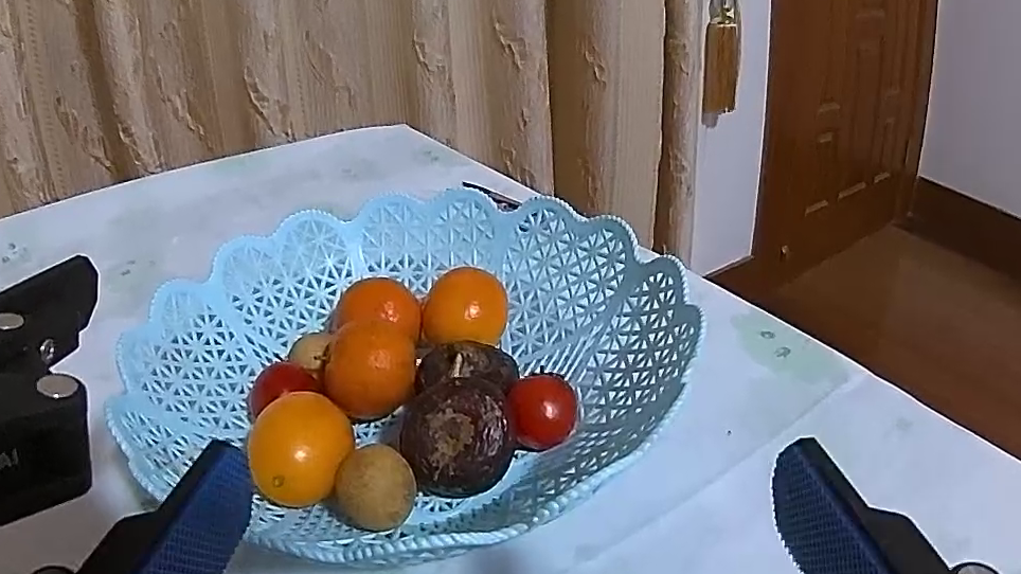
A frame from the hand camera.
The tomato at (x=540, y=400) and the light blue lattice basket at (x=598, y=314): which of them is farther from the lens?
The light blue lattice basket
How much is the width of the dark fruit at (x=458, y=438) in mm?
38 millimeters
